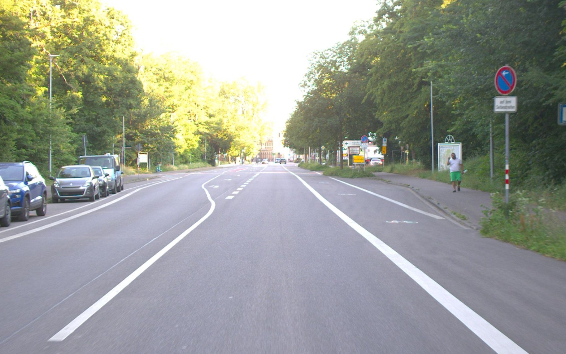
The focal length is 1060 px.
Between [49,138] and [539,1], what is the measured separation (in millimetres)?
41095

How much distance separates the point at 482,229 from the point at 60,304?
14.6 m

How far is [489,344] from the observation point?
9.06 meters

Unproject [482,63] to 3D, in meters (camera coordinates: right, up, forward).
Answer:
(6.80, 3.86, 36.17)

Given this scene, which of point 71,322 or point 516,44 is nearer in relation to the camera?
point 71,322

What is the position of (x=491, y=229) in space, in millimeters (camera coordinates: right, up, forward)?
(4416, -1099, 22433)

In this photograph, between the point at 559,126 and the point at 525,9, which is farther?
the point at 559,126

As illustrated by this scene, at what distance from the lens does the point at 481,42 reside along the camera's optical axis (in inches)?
1449

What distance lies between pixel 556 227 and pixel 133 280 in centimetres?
789

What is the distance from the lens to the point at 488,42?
37083 millimetres

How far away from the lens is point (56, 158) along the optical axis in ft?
238

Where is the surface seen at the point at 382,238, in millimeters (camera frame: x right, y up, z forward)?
(1977, -1213, 21153)

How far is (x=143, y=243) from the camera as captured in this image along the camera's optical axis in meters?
19.8

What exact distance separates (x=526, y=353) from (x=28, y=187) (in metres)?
21.9

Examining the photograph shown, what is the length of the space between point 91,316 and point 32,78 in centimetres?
4709

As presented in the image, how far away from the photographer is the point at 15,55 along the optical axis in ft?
156

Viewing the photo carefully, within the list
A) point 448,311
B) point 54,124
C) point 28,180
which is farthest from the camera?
point 54,124

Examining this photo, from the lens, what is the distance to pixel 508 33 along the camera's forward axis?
3370cm

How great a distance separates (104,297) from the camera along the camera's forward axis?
11.9 m

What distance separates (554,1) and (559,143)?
216 inches

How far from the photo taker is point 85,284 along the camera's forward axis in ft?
43.6

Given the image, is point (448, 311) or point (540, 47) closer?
point (448, 311)

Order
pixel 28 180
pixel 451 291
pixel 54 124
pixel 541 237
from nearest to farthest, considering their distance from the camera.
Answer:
1. pixel 451 291
2. pixel 541 237
3. pixel 28 180
4. pixel 54 124
